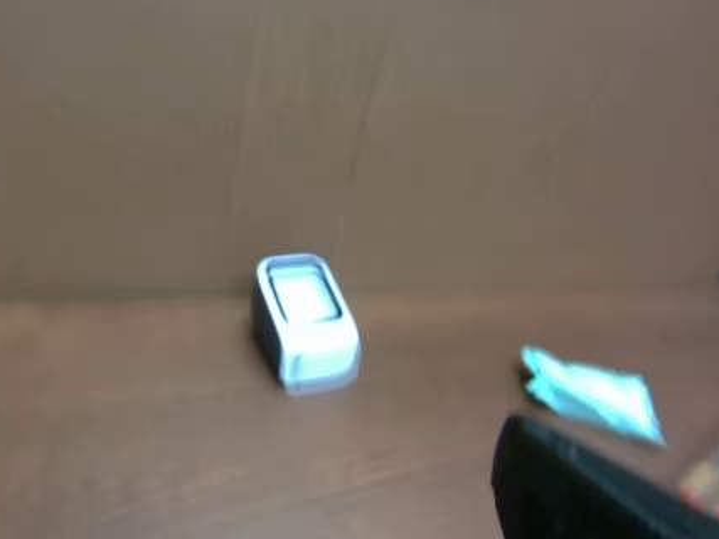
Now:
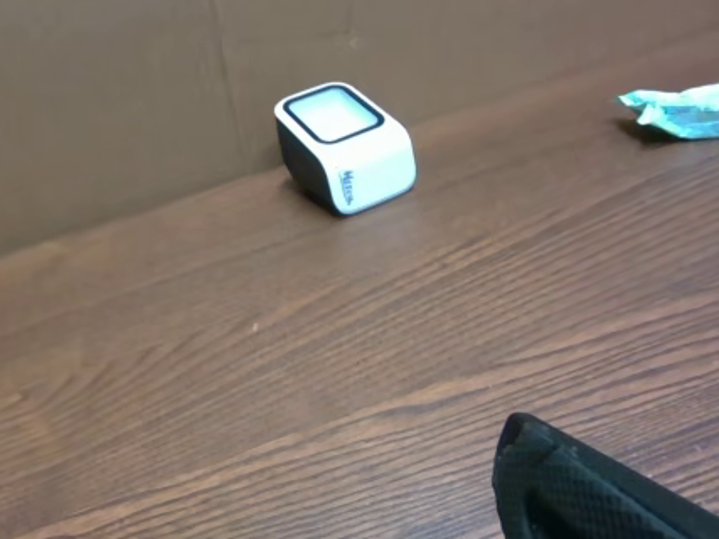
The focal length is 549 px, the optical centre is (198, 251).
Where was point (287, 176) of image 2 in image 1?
[248, 315]
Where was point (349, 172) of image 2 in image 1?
[300, 355]
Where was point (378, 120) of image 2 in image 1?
[336, 312]
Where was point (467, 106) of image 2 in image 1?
[415, 289]
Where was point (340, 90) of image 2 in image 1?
[315, 268]
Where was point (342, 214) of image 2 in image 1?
[284, 385]
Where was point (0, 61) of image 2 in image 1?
[33, 149]
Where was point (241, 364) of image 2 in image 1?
[169, 525]
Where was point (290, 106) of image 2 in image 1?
[271, 271]
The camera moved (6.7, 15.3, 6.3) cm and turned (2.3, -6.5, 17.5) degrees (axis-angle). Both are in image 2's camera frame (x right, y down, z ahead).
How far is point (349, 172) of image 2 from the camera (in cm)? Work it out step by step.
Match in image 1: (300, 355)
Lens distortion: small
With the camera's turn undone = (300, 355) rotated by (-2.3, 6.5, -17.5) degrees = (398, 335)
Disparity in y = 335 - 172 = 163 px
Pixels from centre = 335 - 251 = 84 px
Depth = (focal length * move down - pixels from centre * move ahead) / disparity = (549 * 15.3 - 84 * 6.3) / 163 = (8399.7 - 529.2) / 163 = 7870.5 / 163 = 48.3 cm
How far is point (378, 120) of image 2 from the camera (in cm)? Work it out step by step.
Match in image 1: (336, 312)
Lens distortion: small
With the camera's turn undone = (336, 312) rotated by (-2.3, 6.5, -17.5) degrees = (420, 281)
Disparity in y = 281 - 120 = 161 px
Pixels from centre = 281 - 251 = 30 px
Depth = (focal length * move down - pixels from centre * move ahead) / disparity = (549 * 15.3 - 30 * 6.3) / 161 = (8399.7 - 189) / 161 = 8210.7 / 161 = 51.0 cm
